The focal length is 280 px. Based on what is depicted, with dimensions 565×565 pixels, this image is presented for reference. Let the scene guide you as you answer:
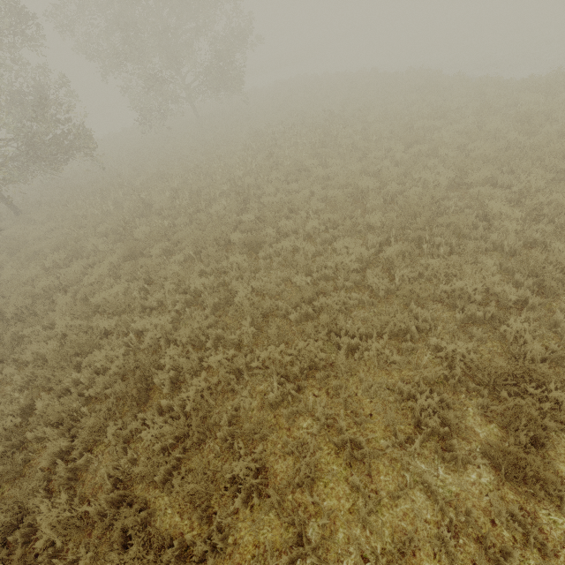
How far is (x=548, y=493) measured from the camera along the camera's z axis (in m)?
3.15

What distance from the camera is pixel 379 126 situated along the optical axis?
39.5 feet

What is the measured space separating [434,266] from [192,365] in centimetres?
507

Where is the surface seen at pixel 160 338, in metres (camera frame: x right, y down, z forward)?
(-2.71, 1.24, 6.26)

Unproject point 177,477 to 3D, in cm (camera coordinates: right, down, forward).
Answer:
(-157, 292, 423)

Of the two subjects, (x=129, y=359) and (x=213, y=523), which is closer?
(x=213, y=523)

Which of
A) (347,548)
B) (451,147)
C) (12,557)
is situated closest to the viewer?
(347,548)

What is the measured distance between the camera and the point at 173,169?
15.0 metres

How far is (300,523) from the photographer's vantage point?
3521mm

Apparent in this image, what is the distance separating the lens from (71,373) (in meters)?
5.94

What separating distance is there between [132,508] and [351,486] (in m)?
2.85

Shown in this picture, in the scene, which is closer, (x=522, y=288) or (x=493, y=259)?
(x=522, y=288)

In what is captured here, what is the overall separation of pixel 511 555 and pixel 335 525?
175 centimetres

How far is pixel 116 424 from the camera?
15.9 ft

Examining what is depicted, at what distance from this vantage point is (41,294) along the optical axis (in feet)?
27.7

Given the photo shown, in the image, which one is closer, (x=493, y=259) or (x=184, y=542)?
(x=184, y=542)

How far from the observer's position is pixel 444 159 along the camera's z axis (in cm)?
908

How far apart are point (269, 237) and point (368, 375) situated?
467 cm

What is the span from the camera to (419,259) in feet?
18.9

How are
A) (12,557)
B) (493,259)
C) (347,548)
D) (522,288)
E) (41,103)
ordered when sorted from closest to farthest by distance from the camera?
1. (347,548)
2. (12,557)
3. (522,288)
4. (493,259)
5. (41,103)

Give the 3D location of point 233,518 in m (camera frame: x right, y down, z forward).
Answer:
(-0.64, 3.10, 3.71)

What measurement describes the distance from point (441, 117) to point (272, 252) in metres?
10.3
